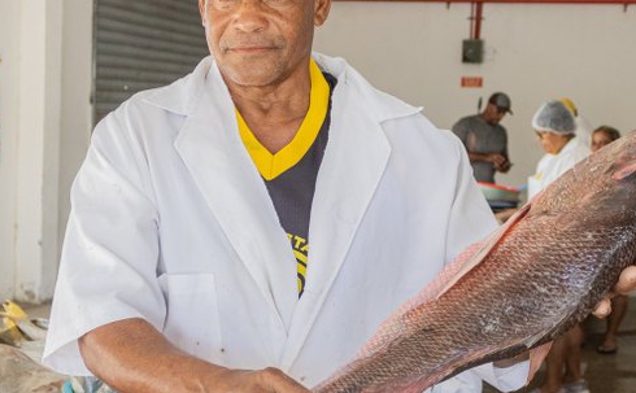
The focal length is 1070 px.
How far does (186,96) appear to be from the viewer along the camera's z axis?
7.04 ft

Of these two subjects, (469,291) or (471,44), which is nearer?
(469,291)

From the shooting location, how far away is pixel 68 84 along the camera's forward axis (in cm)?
931

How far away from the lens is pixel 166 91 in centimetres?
216

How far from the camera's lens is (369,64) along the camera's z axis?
14339 mm

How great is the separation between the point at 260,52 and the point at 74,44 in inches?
303

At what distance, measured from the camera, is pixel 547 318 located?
1.63 m

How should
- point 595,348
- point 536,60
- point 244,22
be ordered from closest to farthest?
point 244,22 → point 595,348 → point 536,60

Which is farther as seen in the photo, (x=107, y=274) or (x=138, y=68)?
(x=138, y=68)

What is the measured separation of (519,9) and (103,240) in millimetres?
12447

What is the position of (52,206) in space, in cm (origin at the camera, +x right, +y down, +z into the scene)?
(-226, 9, 910)

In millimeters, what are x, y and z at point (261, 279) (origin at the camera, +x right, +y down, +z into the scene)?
(-107, 157, 2028)

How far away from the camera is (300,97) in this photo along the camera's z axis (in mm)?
2192

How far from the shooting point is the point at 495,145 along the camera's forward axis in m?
10.7

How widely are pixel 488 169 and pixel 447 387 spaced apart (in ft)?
24.6

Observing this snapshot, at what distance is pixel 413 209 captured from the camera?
2.19 meters

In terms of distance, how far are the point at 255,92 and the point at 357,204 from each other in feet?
1.00

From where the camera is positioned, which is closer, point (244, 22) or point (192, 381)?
point (192, 381)

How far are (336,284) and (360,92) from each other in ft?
1.39

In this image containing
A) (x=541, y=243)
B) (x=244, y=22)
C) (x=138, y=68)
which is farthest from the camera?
(x=138, y=68)

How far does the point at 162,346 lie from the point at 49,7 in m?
7.64

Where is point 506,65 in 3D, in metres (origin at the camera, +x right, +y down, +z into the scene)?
(2.41, -1.67, 13.81)

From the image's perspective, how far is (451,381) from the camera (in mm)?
2869
